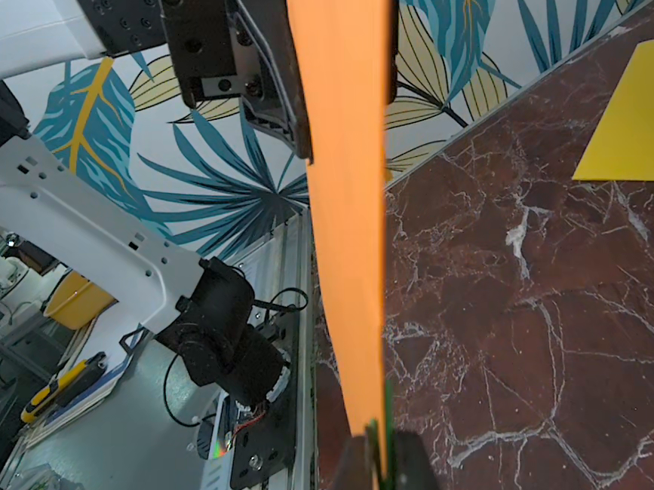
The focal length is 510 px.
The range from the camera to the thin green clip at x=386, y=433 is 9.1 centimetres.
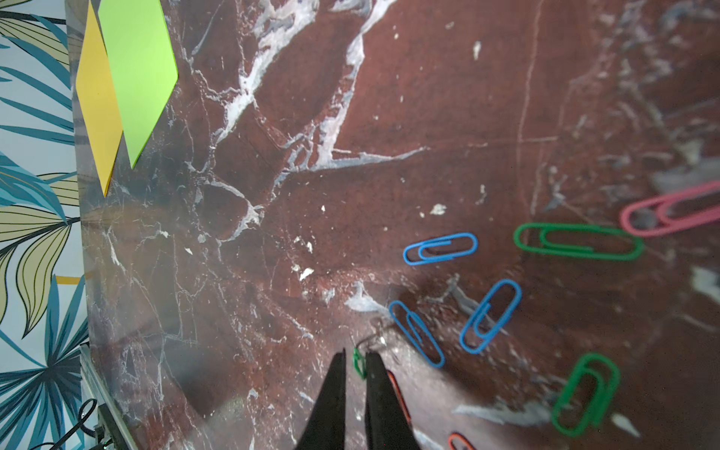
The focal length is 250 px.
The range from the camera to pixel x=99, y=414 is 43.3 centimetres.
